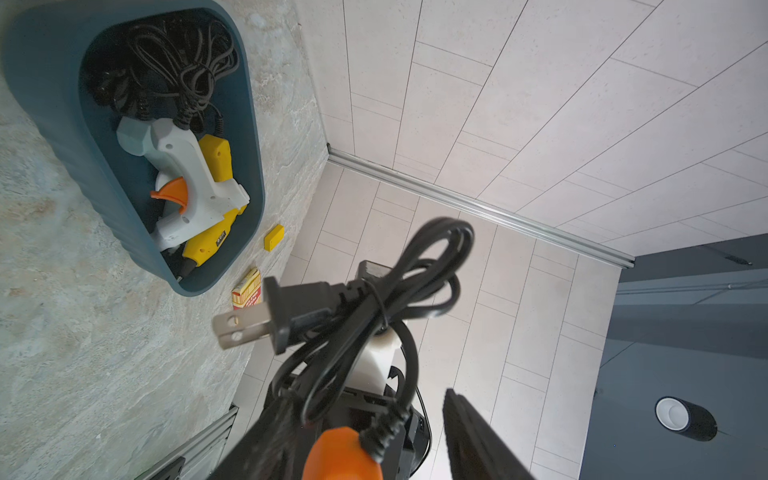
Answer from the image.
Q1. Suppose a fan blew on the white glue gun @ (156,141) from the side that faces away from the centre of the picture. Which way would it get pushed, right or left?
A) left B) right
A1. B

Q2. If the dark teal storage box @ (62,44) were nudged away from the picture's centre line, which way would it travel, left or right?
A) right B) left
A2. B

